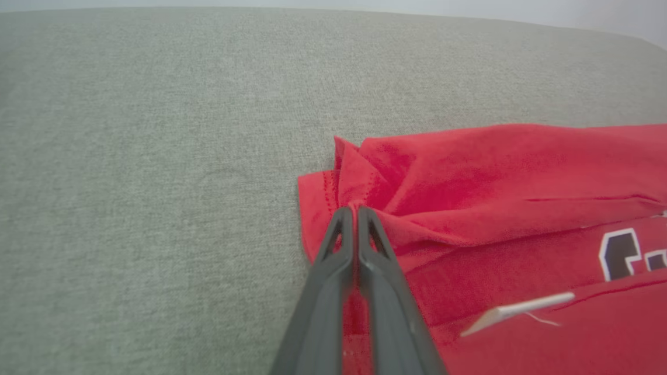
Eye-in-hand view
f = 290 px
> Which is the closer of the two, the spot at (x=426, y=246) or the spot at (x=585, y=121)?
That's the spot at (x=426, y=246).
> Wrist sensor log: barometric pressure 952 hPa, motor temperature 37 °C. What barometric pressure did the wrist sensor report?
The wrist sensor reported a barometric pressure of 952 hPa.
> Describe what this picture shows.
A dark two-fingered gripper reaches toward a folded red piece of cloth, with a dark and white printed design and a small pale tag, on a grey-green textured surface.
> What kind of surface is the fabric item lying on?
It is lying on a flat, grey-green surface with a finely woven texture.
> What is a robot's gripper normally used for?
It is normally used for grasping, holding and moving objects.
